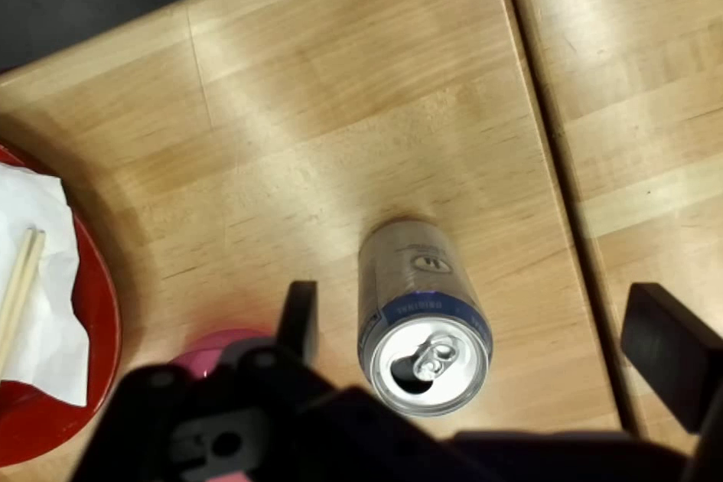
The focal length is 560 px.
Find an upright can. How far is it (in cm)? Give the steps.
Position in the image: (410, 276)
Edge pixels: (358, 317), (486, 317)
Apparent size = 486 − 358 = 128 px
Real size ≈ 6.2 cm
Depth = focal length × real size ÷ apparent size = 560 × 6.2 ÷ 128 = 27.1 cm
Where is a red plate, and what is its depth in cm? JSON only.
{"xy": [99, 302], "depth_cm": 35.1}
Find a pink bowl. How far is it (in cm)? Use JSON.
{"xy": [202, 357], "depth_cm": 38.2}
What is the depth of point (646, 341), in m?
0.148
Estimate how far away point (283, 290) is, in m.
0.371
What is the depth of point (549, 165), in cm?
35.1
